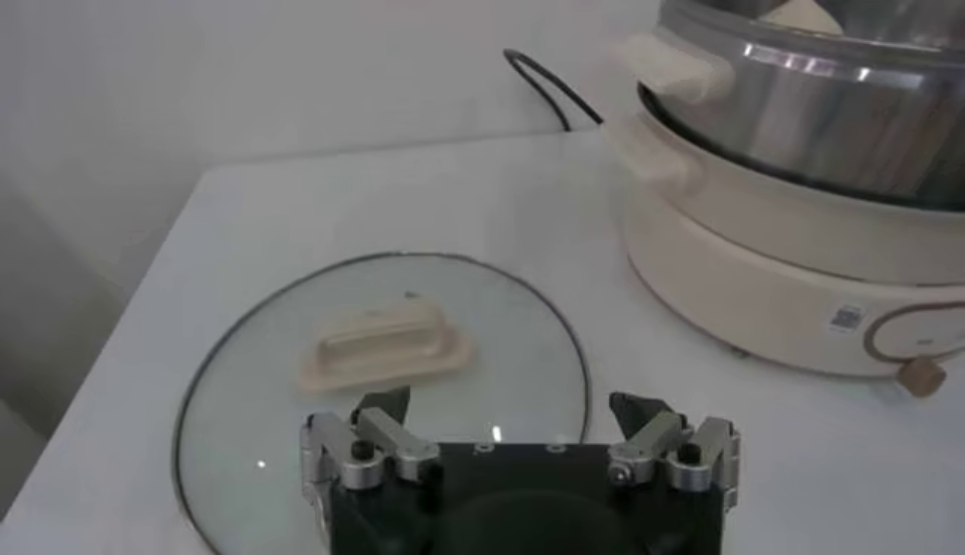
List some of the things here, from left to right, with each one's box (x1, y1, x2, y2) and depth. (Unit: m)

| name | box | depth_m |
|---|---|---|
| glass lid | [172, 253, 588, 555] | 0.378 |
| black power cord | [504, 48, 603, 133] | 0.536 |
| cream electric cooker | [605, 0, 965, 397] | 0.292 |
| metal steamer pot | [641, 0, 965, 211] | 0.251 |

